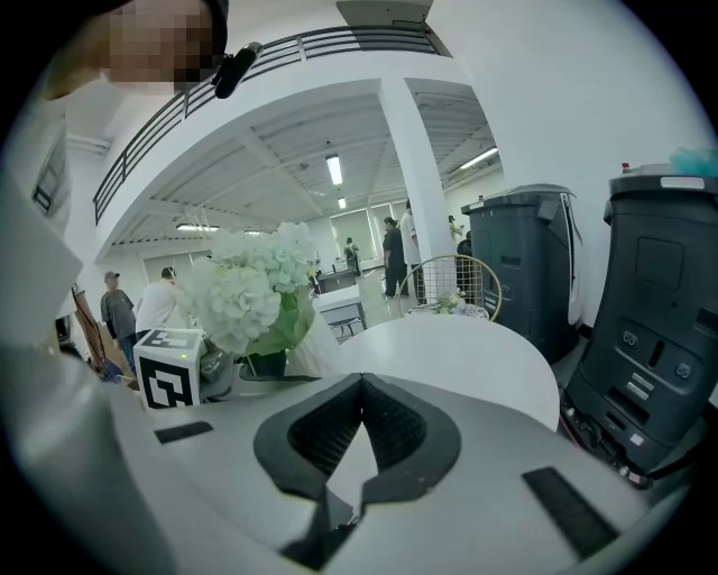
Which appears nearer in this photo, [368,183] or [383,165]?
[383,165]

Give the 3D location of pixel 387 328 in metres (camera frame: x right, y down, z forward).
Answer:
(0.081, 0.124, 0.504)

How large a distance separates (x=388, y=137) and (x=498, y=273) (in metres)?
2.785

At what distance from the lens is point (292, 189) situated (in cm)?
311.0

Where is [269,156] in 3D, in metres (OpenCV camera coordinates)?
(-1.270, -1.827, 1.844)

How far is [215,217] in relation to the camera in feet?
9.965

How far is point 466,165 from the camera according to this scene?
3141 millimetres

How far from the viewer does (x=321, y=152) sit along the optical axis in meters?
2.181

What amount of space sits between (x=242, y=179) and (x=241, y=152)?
748mm

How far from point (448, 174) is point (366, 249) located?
3.239 m

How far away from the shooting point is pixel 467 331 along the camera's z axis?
1.263ft

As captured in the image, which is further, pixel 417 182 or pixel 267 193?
pixel 267 193

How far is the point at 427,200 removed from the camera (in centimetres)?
116.7

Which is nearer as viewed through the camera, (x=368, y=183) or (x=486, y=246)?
(x=486, y=246)

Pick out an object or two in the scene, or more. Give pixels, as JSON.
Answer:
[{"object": "flowers", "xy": [254, 288]}]

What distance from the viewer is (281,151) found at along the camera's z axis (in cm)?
193.7

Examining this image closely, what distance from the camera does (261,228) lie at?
14.181 feet

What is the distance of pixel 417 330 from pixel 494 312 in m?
0.804
